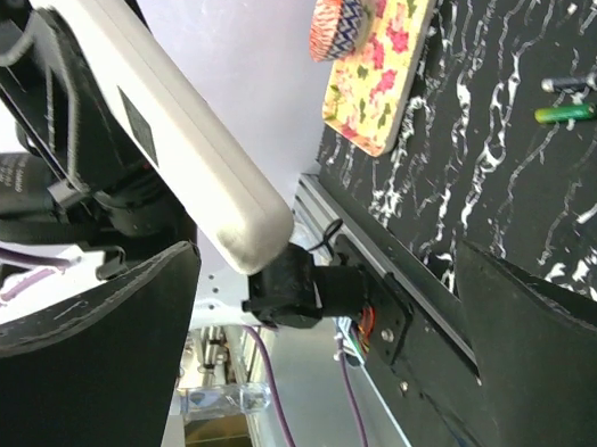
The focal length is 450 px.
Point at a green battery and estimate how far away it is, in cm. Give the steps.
Position in the image: (583, 112)
Edges: (534, 116), (596, 110)
Size in pixels = √((596 - 534)² + (116 - 110)²) = 62 px
Physical size ≈ 4.3 cm
Depth = focal length × physical size / size in pixels = 450 × 4.3 / 62 = 31.2 cm
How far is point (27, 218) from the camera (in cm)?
27.1
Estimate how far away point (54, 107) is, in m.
0.18
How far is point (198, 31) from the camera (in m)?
0.65
